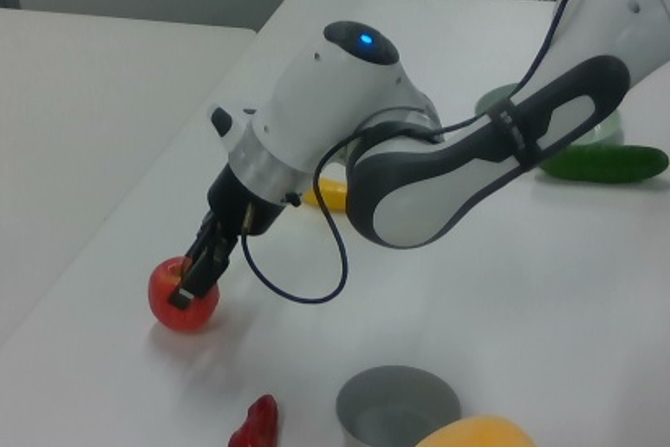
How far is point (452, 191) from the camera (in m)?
0.86
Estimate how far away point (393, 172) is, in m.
0.85
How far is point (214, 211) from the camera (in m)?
0.99
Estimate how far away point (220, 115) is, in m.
0.99
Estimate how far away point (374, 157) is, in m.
0.88
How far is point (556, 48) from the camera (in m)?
0.83
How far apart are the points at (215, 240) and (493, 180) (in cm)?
28.6
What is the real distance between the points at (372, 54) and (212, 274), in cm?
27.0
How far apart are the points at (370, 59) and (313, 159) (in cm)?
11.2
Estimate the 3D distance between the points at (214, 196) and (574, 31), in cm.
36.9
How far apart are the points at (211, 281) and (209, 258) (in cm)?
2.8
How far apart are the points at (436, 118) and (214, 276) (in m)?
0.27
